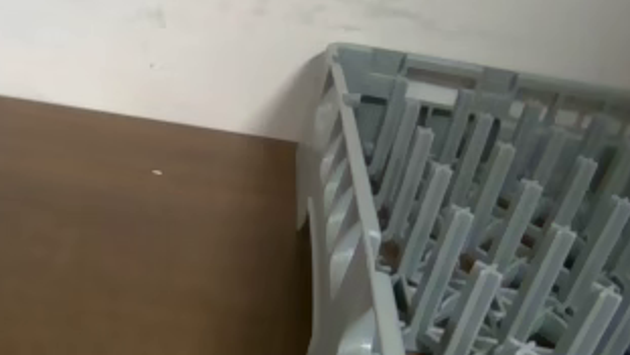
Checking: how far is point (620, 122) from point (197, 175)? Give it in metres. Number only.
0.361
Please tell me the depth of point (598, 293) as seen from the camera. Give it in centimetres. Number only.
30.8
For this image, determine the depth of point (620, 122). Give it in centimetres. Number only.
61.1
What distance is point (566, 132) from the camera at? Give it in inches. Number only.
22.7
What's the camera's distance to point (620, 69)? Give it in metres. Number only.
0.621
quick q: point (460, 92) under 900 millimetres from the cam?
yes
